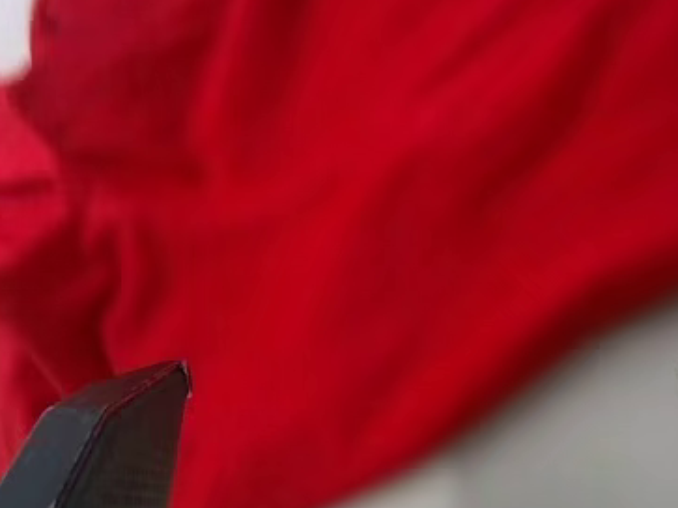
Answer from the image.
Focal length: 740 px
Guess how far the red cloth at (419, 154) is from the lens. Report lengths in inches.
5.5 inches.
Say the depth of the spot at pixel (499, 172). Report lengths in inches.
5.0 inches.
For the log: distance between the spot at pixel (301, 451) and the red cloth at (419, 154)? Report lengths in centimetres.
6.2 centimetres.
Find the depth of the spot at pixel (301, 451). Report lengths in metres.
0.144 metres.
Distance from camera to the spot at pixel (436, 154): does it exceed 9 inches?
No.
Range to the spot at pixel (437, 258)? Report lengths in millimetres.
133 millimetres.
